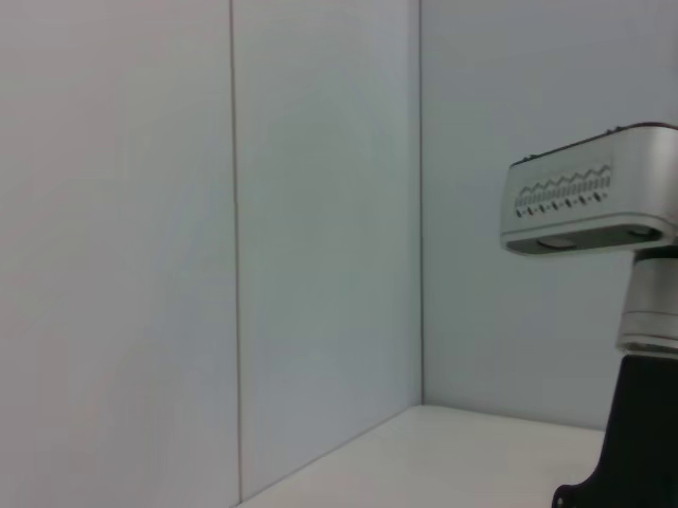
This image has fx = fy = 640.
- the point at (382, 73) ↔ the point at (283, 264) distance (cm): 28.4
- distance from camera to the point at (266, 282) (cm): 57.2
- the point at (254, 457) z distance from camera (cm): 56.7
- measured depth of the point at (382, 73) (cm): 74.3
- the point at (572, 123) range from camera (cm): 74.1
